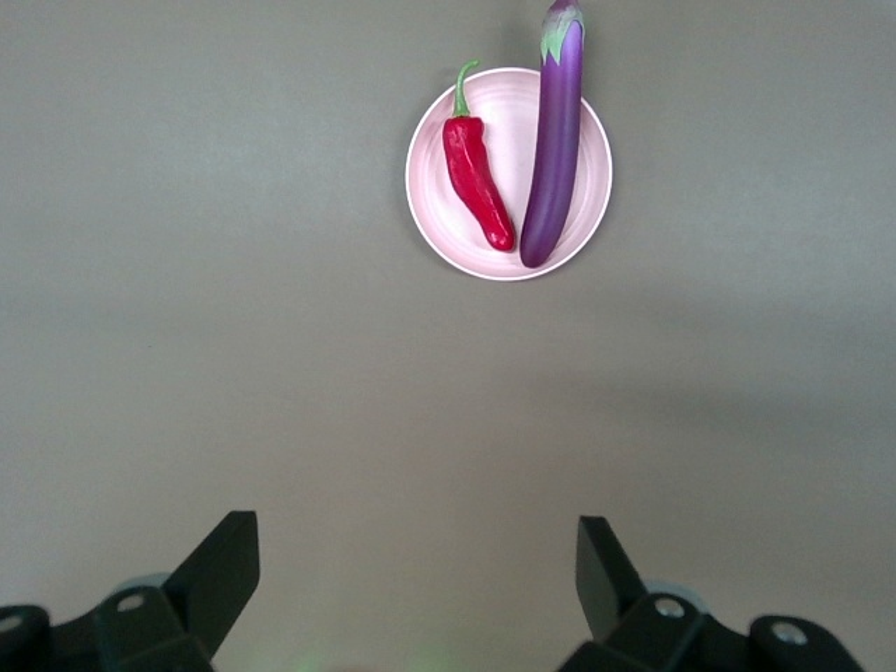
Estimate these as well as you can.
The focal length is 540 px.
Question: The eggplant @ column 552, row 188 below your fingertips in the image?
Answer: no

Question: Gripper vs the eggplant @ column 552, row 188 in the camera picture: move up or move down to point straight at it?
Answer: up

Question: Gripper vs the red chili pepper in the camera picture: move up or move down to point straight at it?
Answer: up

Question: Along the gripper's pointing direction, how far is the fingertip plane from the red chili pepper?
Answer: 35.5 centimetres

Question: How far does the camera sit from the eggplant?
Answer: 49.2 centimetres

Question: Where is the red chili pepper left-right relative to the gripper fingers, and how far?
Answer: right 1.9 centimetres

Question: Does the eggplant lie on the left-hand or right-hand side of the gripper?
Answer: right

